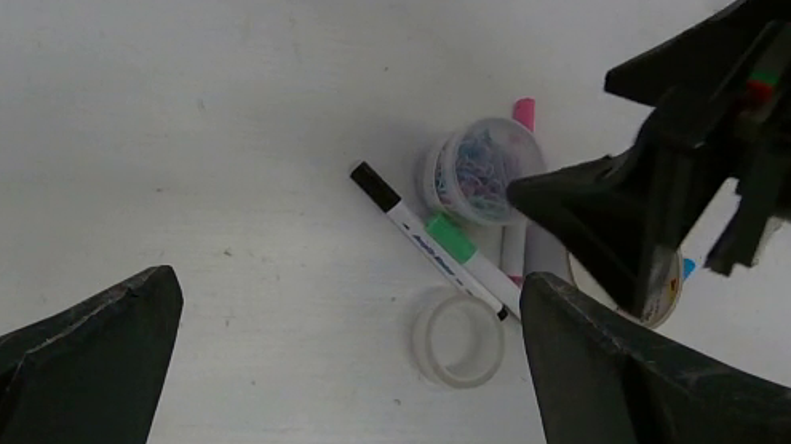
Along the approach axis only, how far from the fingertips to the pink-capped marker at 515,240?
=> 14.6 centimetres.
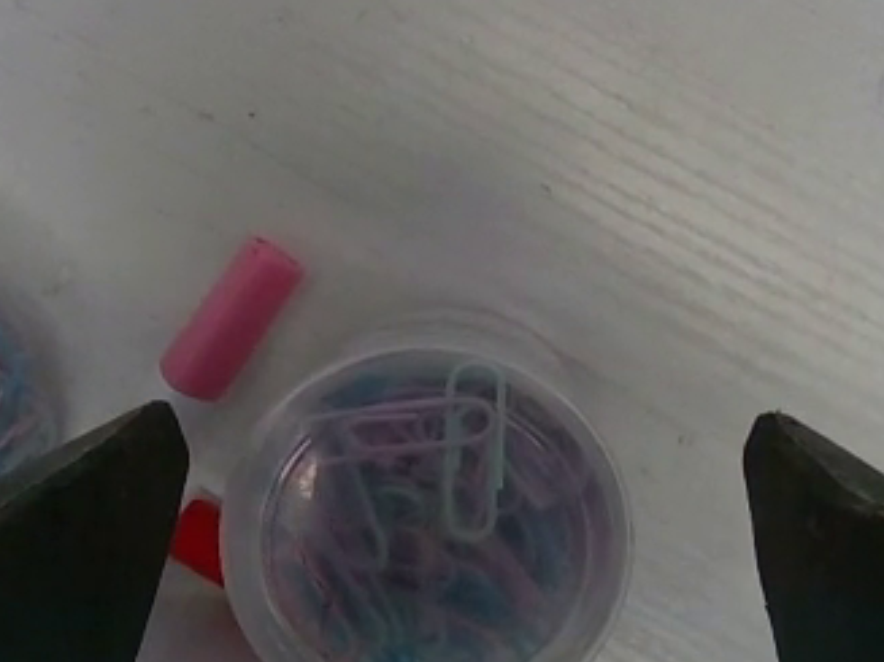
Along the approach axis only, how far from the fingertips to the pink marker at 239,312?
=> 4.3 centimetres.
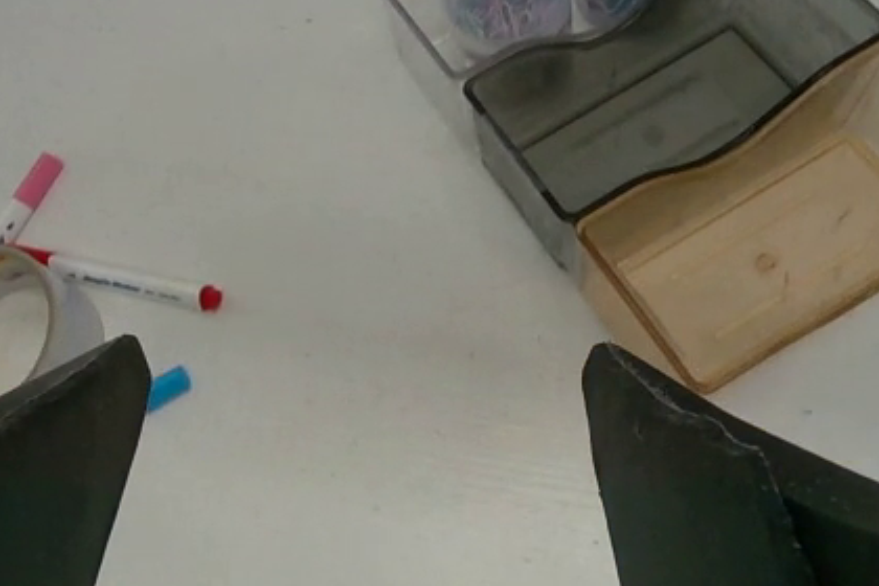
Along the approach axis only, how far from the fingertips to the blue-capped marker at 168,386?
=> 11.7 centimetres.
